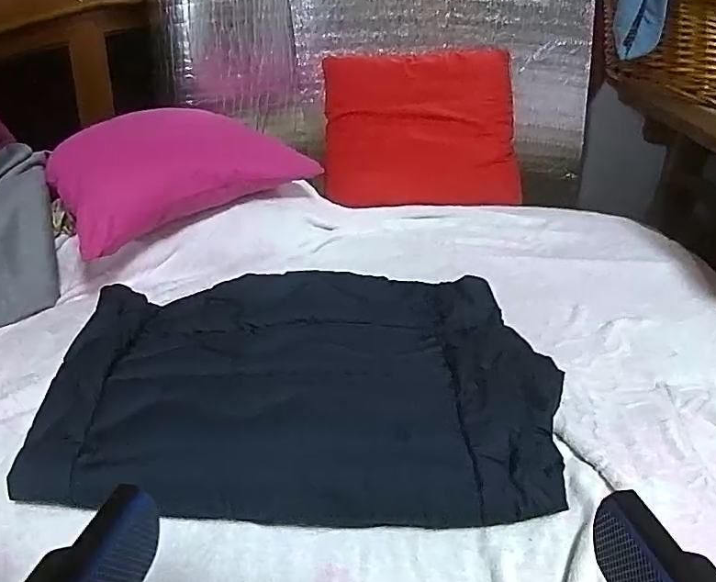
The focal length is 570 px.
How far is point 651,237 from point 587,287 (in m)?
0.287

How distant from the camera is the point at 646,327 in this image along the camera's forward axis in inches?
27.33

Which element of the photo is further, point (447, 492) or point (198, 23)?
point (198, 23)

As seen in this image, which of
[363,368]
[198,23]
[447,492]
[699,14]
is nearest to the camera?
[447,492]

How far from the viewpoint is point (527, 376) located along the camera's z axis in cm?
54.0

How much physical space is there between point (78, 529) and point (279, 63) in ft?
3.680

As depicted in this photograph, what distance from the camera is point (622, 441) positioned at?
0.520 meters

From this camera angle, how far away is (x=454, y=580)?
0.404 m

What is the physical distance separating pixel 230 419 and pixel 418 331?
22.2cm

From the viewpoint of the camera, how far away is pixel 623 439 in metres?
0.523

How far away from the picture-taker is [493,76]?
1.188m

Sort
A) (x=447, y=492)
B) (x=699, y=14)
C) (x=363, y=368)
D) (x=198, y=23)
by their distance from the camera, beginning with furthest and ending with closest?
(x=198, y=23)
(x=699, y=14)
(x=363, y=368)
(x=447, y=492)

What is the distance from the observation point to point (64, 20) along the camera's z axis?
100.7 cm

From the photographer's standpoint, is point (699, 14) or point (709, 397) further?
point (699, 14)

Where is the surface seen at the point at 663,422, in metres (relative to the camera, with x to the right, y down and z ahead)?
(0.333, 0.140, 0.539)

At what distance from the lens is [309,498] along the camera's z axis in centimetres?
44.1

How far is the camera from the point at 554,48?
46.85 inches

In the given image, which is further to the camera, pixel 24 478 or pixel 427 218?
pixel 427 218

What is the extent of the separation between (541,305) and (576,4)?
2.709ft

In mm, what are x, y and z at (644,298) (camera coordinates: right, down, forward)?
(424, 7, 760)

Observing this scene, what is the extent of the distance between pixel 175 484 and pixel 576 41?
4.075ft

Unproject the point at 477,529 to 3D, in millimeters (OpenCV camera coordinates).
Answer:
(102, 202, 442)

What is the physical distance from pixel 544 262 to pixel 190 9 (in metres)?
1.006
